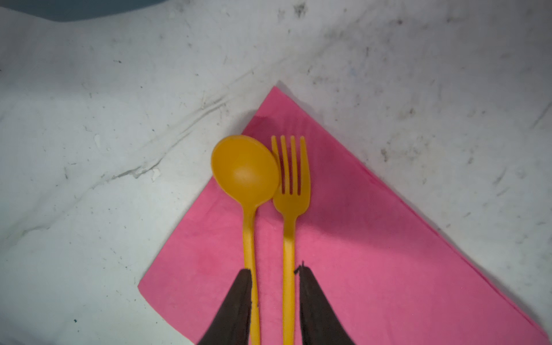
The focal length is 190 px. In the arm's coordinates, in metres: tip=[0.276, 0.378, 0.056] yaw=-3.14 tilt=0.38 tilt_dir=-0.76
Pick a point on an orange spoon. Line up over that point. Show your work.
Orange spoon: at (244, 170)
Spot straight below the gripper: (282, 245)
Error right in the picture ~ -0.021 m
Error up in the picture ~ 0.044 m
Picture right, in the arm's axes = (cos(yaw), sin(yaw)) = (cos(-3.14), sin(-3.14)) = (-1.000, -0.002)
Picture up, in the arm's axes = (-sin(yaw), cos(yaw)) = (0.002, -1.000)
Move = error right * picture right + error up * picture up = -0.021 * (-1.000, -0.002) + 0.044 * (0.002, -1.000) = (0.021, -0.044) m
Goal = tip + move = (0.276, 0.378) + (0.021, -0.044) = (0.297, 0.334) m
Length of the move = sqrt(0.021**2 + (-0.044)**2) = 0.049 m
Lined up to begin with (within 0.02 m)? 0.049 >= 0.02, so no
